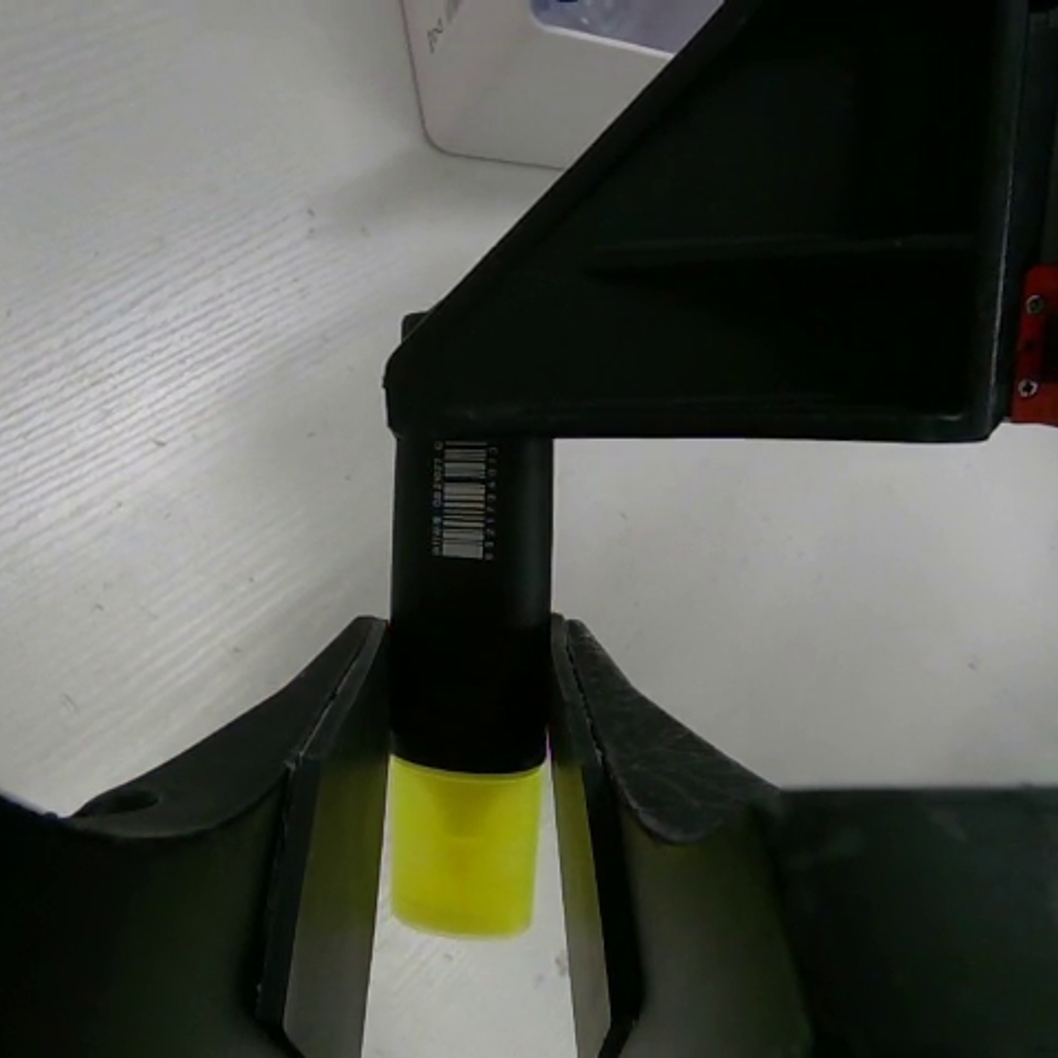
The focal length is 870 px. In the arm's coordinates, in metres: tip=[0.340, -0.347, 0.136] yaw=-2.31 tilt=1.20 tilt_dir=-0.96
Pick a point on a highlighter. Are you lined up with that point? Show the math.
Highlighter: pixel (470, 554)
Spot straight below the gripper: (470, 635)
Error right in the image ≈ -0.009 m
Error up in the image ≈ 0.009 m
Image right, in the arm's axes = (cos(yaw), sin(yaw)) = (cos(-2.31), sin(-2.31)) = (-0.674, -0.739)
Image up, in the arm's axes = (-sin(yaw), cos(yaw)) = (0.739, -0.674)
Move = error right · image right + error up · image up = -0.009 · (-0.674, -0.739) + 0.009 · (0.739, -0.674) = (0.013, 0.001) m
Target = tip + move = (0.340, -0.347) + (0.013, 0.001) = (0.353, -0.346) m
Length of the move = √(0.013² + 0.001²) = 0.013 m
Lined up (within 0.02 m)? 0.013 < 0.02, so yes
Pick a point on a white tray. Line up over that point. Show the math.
White tray: pixel (499, 100)
Spot straight below the gripper: (470, 635)
Error right in the image ≈ 0.049 m
Error up in the image ≈ 0.194 m
Image right, in the arm's axes = (cos(yaw), sin(yaw)) = (cos(-2.31), sin(-2.31)) = (-0.674, -0.739)
Image up, in the arm's axes = (-sin(yaw), cos(yaw)) = (0.739, -0.674)
Move = error right · image right + error up · image up = 0.049 · (-0.674, -0.739) + 0.194 · (0.739, -0.674) = (0.110, -0.167) m
Target = tip + move = (0.340, -0.347) + (0.110, -0.167) = (0.450, -0.514) m
Length of the move = √(0.110² + (-0.167)²) = 0.200 m
Lined up before the move (within 0.02 m)? 0.200 ≥ 0.02, so no
